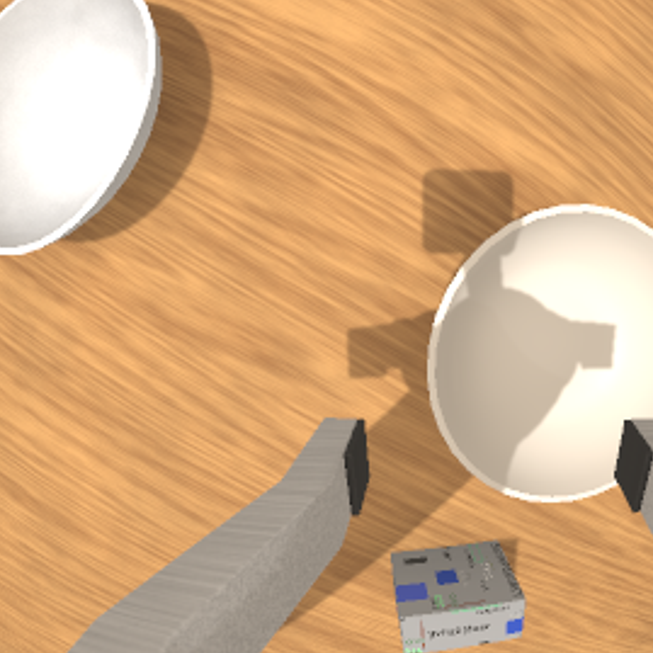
Q: Measure the box at (455, 598) to the bowl at (561, 350), straight line. No need to be exact.
A: 5 in.
Q: Say the depth of pixel (440, 489). No need to be exact.
A: 9 in.
Q: Which has the larger distance to the camera, pixel (586, 554) or the box at (455, 598)?
A: Pixel (586, 554).
Q: From this vantage point, how far off is the bowl at (561, 350)? No need to be exact.
A: 8 in.
Q: Pixel (64, 132) or pixel (37, 457), which one's closer?
A: Pixel (64, 132).
Q: Please report the distance between the lens and pixel (6, 180). No need to be exact.
A: 8 in.
Q: Tell me the distance between the camera and pixel (426, 52). No need to be exact.
A: 8 in.
Q: What is the true 3D distance from pixel (440, 489) to pixel (586, 554)? No need to be exact.
A: 4 in.
